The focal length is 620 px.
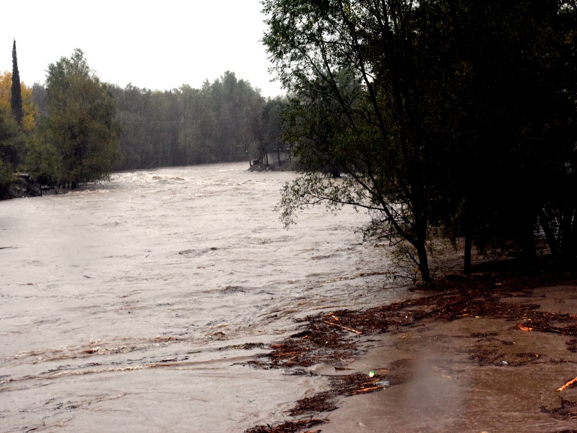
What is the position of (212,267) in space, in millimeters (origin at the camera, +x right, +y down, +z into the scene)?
(-2221, 1486, 18049)

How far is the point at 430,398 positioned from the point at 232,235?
1885cm

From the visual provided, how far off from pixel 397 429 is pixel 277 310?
22.9 feet

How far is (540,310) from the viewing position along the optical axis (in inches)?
383

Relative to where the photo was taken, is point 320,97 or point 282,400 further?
point 320,97

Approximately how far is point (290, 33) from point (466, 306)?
6.90m

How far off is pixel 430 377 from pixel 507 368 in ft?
2.80

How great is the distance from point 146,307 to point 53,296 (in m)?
3.06

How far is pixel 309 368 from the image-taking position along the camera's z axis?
8094 mm

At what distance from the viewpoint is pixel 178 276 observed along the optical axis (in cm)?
1683

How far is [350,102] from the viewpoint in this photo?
14.4 meters

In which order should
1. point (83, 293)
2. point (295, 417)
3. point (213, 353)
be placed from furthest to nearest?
1. point (83, 293)
2. point (213, 353)
3. point (295, 417)

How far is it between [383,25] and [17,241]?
19315 millimetres

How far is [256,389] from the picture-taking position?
746 cm

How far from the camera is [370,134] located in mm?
13464

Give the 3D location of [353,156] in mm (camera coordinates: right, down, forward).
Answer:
(1427, -1312, 13660)

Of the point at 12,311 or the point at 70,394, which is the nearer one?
the point at 70,394

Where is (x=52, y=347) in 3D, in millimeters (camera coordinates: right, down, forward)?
(-3956, 2203, 10369)

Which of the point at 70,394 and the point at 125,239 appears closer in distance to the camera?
the point at 70,394

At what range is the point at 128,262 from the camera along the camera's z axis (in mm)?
19721

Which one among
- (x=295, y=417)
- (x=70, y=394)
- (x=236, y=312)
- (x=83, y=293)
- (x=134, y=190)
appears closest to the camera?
(x=295, y=417)

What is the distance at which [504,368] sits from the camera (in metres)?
7.09

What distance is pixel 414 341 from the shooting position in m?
8.89
